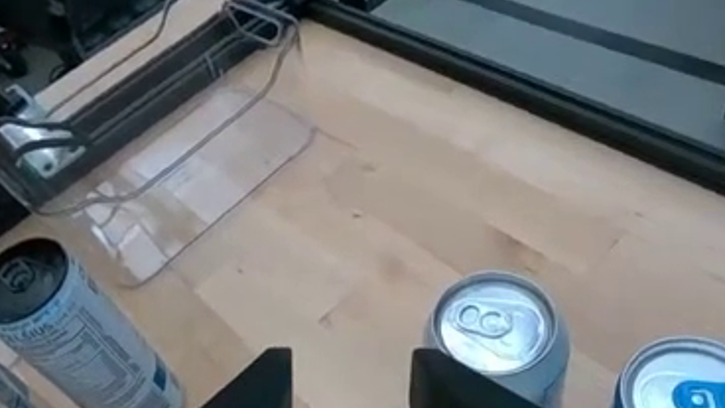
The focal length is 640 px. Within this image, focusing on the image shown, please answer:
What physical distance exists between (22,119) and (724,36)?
73.79 inches

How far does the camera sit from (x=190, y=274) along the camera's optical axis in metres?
0.500

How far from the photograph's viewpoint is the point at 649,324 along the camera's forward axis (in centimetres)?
40.8

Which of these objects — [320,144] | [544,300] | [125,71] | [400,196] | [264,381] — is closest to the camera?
[264,381]

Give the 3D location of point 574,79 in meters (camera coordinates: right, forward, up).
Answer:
(0.579, 1.878, 0.339)

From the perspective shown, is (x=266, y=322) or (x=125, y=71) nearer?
(x=266, y=322)

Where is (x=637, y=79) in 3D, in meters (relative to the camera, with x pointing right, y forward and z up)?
(0.728, 1.828, 0.327)

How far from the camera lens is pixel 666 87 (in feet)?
5.844

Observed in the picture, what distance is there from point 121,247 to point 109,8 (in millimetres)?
2315

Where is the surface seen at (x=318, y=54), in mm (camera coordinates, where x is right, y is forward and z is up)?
(-48, 682, 155)

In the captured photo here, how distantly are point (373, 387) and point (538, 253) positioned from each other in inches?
5.91

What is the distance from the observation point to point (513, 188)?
50.4 cm

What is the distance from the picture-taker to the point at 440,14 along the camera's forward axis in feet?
7.411

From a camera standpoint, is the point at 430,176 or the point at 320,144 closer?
the point at 430,176

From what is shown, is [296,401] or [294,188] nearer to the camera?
[296,401]

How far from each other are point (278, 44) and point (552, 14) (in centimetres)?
160.9

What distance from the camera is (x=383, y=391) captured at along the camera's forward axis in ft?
1.328

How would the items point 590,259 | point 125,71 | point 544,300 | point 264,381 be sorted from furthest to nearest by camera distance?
1. point 125,71
2. point 590,259
3. point 544,300
4. point 264,381

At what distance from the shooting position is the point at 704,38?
189.1 centimetres

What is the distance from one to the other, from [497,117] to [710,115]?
134.7 cm

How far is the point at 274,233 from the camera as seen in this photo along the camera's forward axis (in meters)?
0.516

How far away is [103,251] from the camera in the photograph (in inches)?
21.15

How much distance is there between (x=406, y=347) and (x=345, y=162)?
19.2cm
